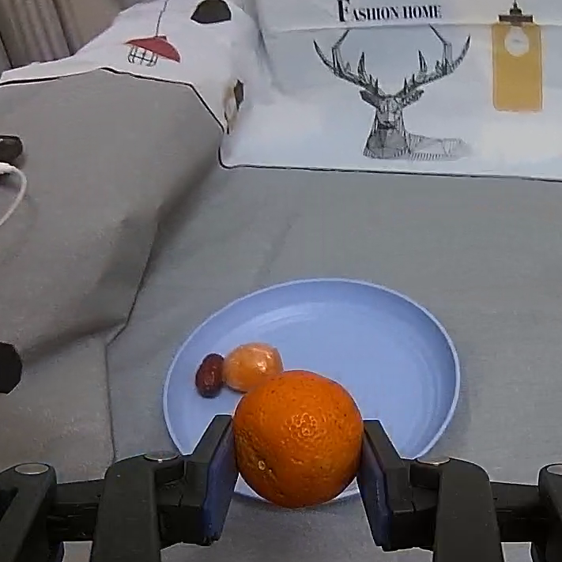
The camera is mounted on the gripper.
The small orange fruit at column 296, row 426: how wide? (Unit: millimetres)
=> Approx. 28 millimeters
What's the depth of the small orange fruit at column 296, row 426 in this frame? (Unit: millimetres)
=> Approx. 125 millimeters
